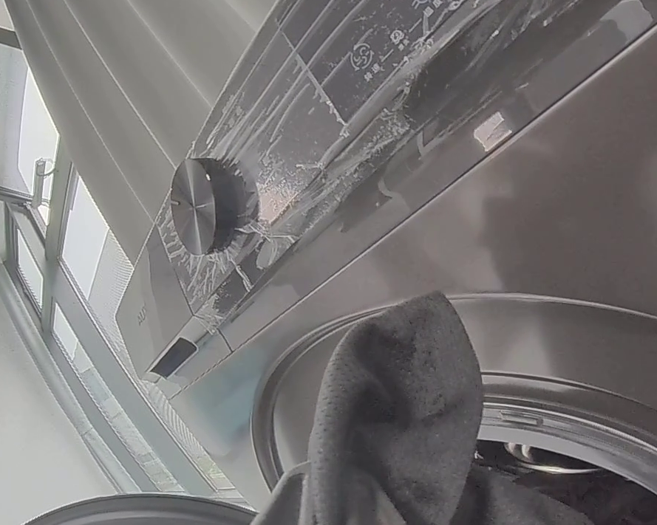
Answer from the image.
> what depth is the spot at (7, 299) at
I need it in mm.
2834 mm
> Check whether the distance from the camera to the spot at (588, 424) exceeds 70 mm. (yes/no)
Yes
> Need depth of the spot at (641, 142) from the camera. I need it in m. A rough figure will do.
0.10 m
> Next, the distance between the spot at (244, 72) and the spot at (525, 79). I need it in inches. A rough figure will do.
5 in
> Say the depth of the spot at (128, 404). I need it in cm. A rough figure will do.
229 cm
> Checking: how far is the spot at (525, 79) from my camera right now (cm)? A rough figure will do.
12 cm
